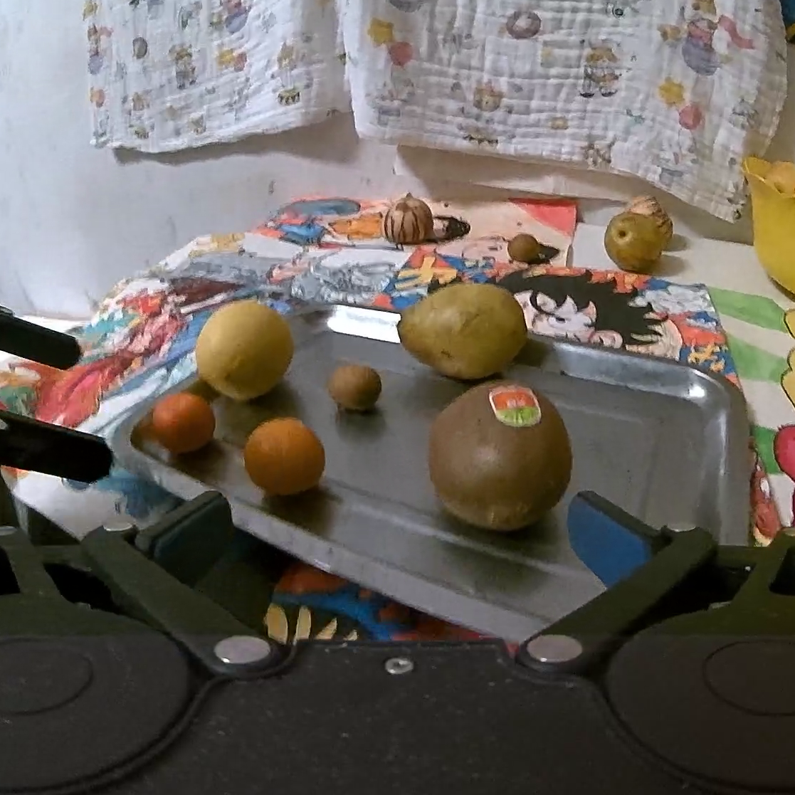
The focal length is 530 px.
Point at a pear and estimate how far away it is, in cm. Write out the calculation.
Pixel: (463, 330)
Edges: (404, 347), (524, 317)
Apparent size = √((524 - 404)² + (347 - 317)²) = 124 px
Real size ≈ 6.9 cm
Distance = focal length · real size / apparent size = 530 · 6.9 / 124 = 29.5 cm
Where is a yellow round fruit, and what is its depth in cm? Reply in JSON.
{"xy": [245, 349], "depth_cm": 28.3}
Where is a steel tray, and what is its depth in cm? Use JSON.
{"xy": [643, 391], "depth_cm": 28.1}
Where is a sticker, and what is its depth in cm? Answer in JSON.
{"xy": [514, 407], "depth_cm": 19.3}
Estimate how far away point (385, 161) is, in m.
0.62
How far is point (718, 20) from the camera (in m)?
0.36
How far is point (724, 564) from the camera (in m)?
0.07
